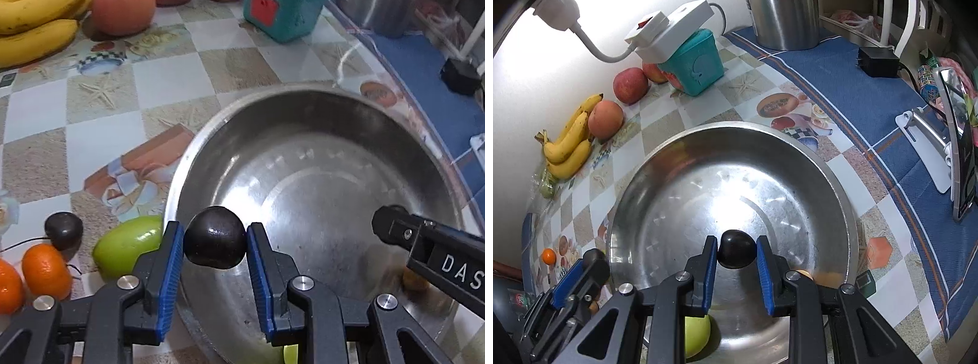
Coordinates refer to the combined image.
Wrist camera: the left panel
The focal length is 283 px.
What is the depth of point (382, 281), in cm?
16.8
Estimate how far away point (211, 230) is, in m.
0.114
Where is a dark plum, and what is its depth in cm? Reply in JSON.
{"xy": [215, 238], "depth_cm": 11.2}
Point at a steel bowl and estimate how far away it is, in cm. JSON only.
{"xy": [322, 102], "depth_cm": 21.9}
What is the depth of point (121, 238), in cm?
14.6
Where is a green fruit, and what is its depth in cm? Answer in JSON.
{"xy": [129, 245], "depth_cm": 14.4}
